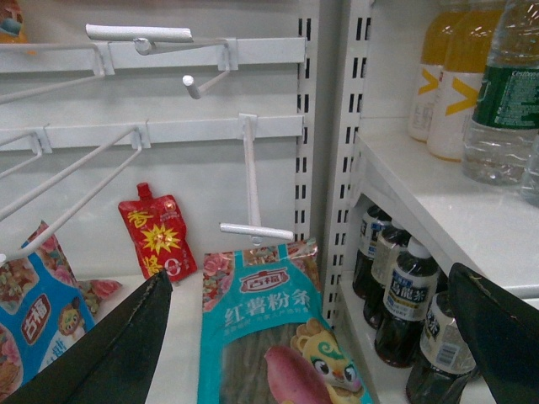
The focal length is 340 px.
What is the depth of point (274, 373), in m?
0.38
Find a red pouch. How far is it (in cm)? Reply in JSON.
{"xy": [156, 232], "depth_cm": 54.9}
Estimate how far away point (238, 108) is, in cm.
47.9
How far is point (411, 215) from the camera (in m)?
0.35
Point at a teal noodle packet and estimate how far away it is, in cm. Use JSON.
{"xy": [269, 337], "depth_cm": 42.6}
